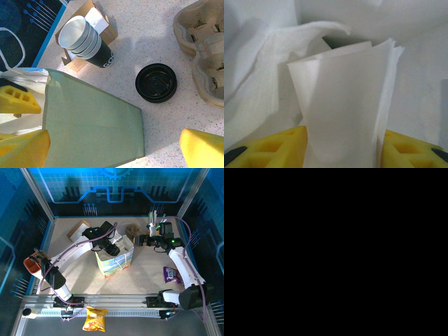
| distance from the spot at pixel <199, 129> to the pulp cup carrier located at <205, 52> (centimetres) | 15 |
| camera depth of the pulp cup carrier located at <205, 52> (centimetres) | 24 |
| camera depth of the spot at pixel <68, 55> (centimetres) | 56 |
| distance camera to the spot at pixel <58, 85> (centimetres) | 13 |
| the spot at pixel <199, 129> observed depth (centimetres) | 27 |
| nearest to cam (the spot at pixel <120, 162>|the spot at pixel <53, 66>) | spot at pixel <120, 162> |
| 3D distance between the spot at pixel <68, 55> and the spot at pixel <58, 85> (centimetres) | 46 |
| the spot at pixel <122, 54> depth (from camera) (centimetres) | 43 |
